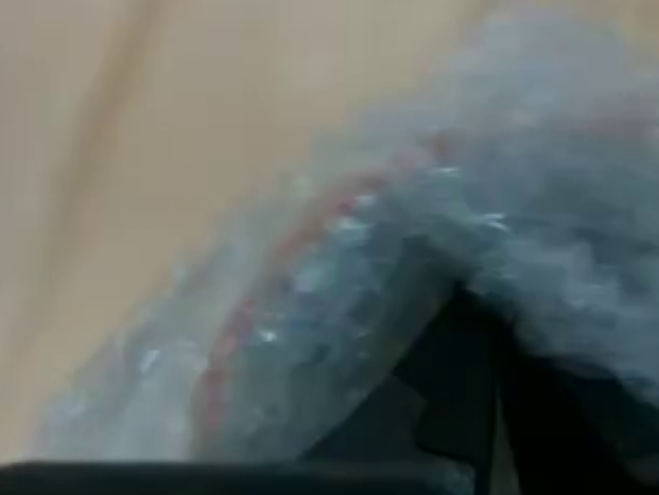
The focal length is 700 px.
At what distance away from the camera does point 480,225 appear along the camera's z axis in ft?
0.30

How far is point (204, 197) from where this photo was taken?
0.545 ft

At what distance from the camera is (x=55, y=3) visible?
17.1 centimetres

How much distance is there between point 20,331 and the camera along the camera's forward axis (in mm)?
171

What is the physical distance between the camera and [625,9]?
0.496ft

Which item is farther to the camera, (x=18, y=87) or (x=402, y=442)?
(x=18, y=87)

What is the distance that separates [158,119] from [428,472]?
145 mm

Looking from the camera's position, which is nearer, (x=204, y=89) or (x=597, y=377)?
(x=597, y=377)

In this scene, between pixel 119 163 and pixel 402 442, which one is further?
pixel 119 163

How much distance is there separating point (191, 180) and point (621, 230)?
0.11m

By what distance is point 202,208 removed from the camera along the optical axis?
0.17 meters

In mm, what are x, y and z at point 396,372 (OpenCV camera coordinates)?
(7, 13, 76)

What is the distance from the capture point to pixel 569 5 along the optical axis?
153mm

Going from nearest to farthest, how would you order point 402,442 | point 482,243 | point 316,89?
point 402,442 < point 482,243 < point 316,89

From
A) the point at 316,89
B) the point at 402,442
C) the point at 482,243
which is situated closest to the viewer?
the point at 402,442

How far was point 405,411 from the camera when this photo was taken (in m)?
0.07

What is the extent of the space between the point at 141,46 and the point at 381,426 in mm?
130

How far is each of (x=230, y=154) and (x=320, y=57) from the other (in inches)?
1.20

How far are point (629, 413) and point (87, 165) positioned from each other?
0.456 ft

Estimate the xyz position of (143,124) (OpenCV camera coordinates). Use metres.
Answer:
(-0.042, -0.028, 0.168)

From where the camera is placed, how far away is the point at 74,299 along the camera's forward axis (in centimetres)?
17.0

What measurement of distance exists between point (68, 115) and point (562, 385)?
13.7cm

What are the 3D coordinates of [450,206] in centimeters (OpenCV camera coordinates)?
(1.6, -0.5, 9.2)
